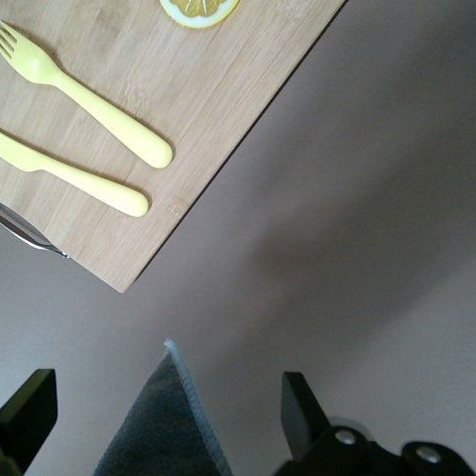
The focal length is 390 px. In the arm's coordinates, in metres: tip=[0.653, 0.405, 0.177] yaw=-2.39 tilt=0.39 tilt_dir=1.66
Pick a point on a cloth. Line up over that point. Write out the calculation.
Cloth: pixel (166, 436)
Going straight down, the gripper lands at: (177, 365)
Offset right in the image ≈ 0.004 m
Offset up in the image ≈ -0.008 m
Image right, in the arm's axes = (cos(yaw), sin(yaw)) = (cos(-2.39), sin(-2.39)) = (-0.731, -0.683)
Image up, in the arm's axes = (-sin(yaw), cos(yaw)) = (0.683, -0.731)
Move = offset right · image right + offset up · image up = 0.004 · (-0.731, -0.683) + (-0.008) · (0.683, -0.731) = (-0.008, 0.003) m
Goal = tip + move = (0.653, 0.405) + (-0.008, 0.003) = (0.645, 0.408) m
Distance to move = √((-0.008)² + 0.003²) = 0.009 m
Lined up before moving (within 0.02 m)? 0.009 < 0.02, so yes
